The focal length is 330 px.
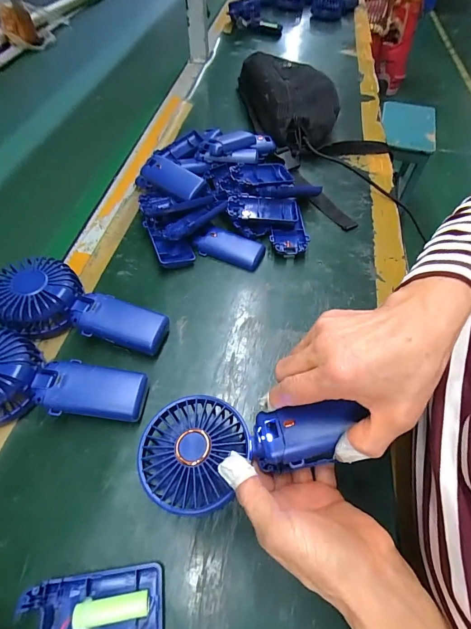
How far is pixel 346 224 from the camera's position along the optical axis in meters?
0.47

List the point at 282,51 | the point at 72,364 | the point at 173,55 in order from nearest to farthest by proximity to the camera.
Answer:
the point at 72,364 → the point at 173,55 → the point at 282,51

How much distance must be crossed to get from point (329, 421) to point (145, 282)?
0.27m

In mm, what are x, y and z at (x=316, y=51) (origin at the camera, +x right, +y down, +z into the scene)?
(211, -684, 859)

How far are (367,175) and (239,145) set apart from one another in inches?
8.57

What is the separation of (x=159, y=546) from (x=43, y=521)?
0.09 m

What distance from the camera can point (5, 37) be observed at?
2.739 ft

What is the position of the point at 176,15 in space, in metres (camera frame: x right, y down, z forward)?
(-0.131, -0.667, 0.738)

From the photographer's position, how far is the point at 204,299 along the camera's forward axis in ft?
1.27

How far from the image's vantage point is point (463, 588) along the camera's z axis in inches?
6.70

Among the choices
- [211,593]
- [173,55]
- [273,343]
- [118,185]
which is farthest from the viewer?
[173,55]

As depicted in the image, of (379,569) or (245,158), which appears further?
(245,158)

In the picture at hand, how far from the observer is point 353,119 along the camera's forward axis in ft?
2.46

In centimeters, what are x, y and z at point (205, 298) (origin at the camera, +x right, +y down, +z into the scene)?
(-3.5, -1.9, 38.7)

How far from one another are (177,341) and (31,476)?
0.565ft

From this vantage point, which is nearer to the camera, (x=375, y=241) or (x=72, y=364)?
(x=72, y=364)

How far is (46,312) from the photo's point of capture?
12.69 inches

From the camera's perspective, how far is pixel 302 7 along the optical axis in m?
1.14

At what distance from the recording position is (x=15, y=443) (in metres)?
0.29

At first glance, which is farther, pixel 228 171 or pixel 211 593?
pixel 228 171

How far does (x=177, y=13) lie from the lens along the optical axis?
73.6 cm

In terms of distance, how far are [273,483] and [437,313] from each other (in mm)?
170

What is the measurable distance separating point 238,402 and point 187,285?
0.514 ft
